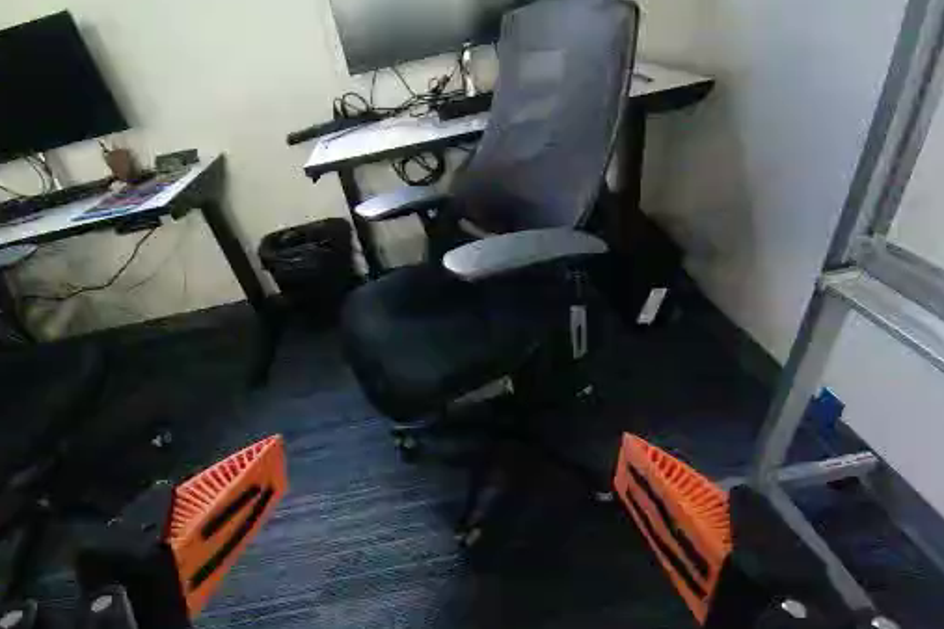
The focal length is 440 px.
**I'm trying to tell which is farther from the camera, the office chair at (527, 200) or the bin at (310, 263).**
The bin.

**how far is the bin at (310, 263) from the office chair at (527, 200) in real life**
120.6 cm.

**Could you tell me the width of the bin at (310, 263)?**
32.6 cm.

